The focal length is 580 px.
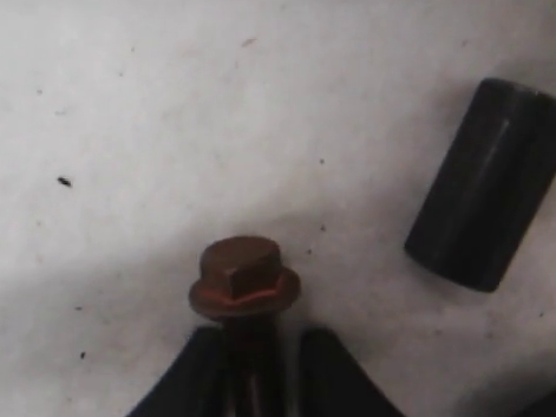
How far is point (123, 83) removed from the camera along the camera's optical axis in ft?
0.352

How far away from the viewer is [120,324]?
0.389 ft

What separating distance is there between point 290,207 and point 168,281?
0.095 feet

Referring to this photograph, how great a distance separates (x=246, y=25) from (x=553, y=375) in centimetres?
9.5

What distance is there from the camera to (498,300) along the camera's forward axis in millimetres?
121

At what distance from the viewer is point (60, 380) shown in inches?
4.76

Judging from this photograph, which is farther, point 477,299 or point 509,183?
point 477,299

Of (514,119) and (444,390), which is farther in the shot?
(444,390)

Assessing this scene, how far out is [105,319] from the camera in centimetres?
11.8

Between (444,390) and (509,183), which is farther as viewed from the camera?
(444,390)

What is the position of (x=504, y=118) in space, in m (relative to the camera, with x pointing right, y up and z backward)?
(0.037, 0.015, -0.098)

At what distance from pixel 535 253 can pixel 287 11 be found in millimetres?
68

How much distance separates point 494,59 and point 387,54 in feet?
0.064

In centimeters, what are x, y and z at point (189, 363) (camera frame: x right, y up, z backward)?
(-1.5, -2.5, -9.6)

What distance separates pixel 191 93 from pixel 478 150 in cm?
5.2

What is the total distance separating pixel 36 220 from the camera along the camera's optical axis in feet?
0.369

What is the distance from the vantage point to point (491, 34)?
0.357 ft

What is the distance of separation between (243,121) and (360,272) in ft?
0.126

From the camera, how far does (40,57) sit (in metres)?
0.106

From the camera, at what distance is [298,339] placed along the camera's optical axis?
12.1cm

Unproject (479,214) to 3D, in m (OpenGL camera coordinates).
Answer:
(0.034, -0.001, -0.101)
